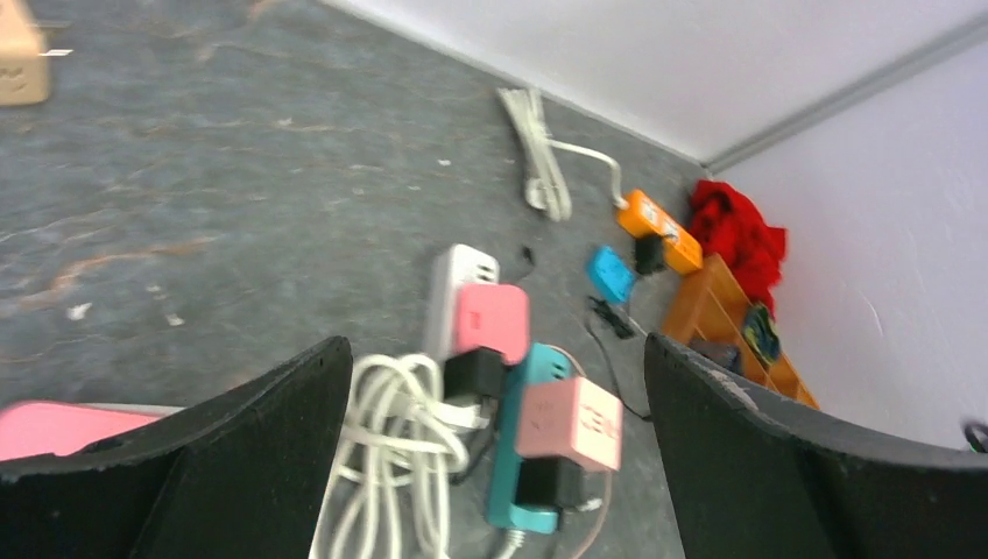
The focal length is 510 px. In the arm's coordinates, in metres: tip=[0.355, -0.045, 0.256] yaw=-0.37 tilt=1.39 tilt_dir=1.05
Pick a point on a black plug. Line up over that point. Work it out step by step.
Black plug: at (548, 480)
Going straight down, the gripper lands at: (262, 444)
Gap right in the picture ≈ 0.191 m
Gap up in the picture ≈ -0.018 m
Picture right, in the arm's axes = (cos(yaw), sin(yaw)) = (cos(-0.37), sin(-0.37)) = (0.932, -0.362)
Picture up, in the arm's axes = (-sin(yaw), cos(yaw)) = (0.362, 0.932)
Move = gap right × picture right + gap up × picture up = 0.191 × (0.932, -0.362) + (-0.018) × (0.362, 0.932) = (0.171, -0.086) m
Goal = tip + move = (0.355, -0.045) + (0.171, -0.086) = (0.526, -0.131) m
Distance to move = √(0.171² + (-0.086)²) = 0.191 m
Lined up before moving (within 0.02 m)? 0.191 ≥ 0.02, so no
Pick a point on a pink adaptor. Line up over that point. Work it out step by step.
Pink adaptor: at (489, 320)
Going straight down, the gripper lands at: (262, 444)
Gap right in the picture ≈ 0.143 m
Gap up in the picture ≈ 0.102 m
Picture right, in the arm's axes = (cos(yaw), sin(yaw)) = (cos(-0.37), sin(-0.37)) = (0.932, -0.362)
Picture up, in the arm's axes = (-sin(yaw), cos(yaw)) = (0.362, 0.932)
Move = gap right × picture right + gap up × picture up = 0.143 × (0.932, -0.362) + 0.102 × (0.362, 0.932) = (0.170, 0.043) m
Goal = tip + move = (0.355, -0.045) + (0.170, 0.043) = (0.525, -0.002) m
Distance to move = √(0.170² + 0.043²) = 0.175 m
Lined up before moving (within 0.02 m)? 0.175 ≥ 0.02, so no
